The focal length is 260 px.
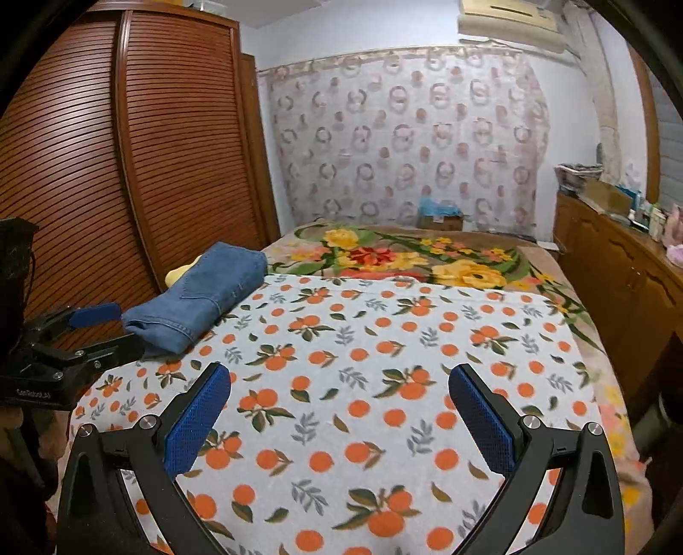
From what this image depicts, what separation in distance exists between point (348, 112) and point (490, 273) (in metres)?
1.539

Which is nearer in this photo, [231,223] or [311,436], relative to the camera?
[311,436]

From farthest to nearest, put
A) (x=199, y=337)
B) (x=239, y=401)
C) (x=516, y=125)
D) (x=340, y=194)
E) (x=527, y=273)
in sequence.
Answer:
(x=340, y=194) → (x=516, y=125) → (x=527, y=273) → (x=199, y=337) → (x=239, y=401)

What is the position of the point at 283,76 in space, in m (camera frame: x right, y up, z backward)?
(-0.440, 1.720, -1.618)

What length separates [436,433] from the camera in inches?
9.69

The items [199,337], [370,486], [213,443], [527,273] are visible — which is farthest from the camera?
[527,273]

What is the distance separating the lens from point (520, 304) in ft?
1.315

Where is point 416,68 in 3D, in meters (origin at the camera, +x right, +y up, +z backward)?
(0.545, 1.592, -1.369)

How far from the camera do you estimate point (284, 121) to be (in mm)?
1841

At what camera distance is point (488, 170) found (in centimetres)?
162.4

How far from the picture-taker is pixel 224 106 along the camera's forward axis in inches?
36.27

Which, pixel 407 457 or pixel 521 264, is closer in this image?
pixel 407 457

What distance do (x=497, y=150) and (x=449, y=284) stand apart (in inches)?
53.11

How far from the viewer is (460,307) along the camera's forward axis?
0.421 m

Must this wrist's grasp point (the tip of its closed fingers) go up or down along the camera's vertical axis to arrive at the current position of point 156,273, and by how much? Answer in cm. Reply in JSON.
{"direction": "up", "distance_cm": 10.6}

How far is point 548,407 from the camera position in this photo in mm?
231

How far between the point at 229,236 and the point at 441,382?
1079mm

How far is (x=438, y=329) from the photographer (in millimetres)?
385

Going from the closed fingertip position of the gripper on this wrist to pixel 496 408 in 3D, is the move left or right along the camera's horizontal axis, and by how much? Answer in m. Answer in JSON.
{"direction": "right", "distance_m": 0.056}

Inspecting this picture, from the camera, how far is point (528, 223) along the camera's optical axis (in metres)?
1.684

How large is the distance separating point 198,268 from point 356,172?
1.768 meters

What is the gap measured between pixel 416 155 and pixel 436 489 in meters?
2.016

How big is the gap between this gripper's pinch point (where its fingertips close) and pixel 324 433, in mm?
179

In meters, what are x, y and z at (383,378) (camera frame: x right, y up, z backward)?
(0.054, -0.105, -0.323)

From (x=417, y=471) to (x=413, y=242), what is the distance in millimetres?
1214

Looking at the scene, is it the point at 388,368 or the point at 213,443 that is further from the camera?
the point at 388,368

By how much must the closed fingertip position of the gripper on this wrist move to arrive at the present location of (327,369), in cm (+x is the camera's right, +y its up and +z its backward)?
(-1.7, -6.2, -21.9)
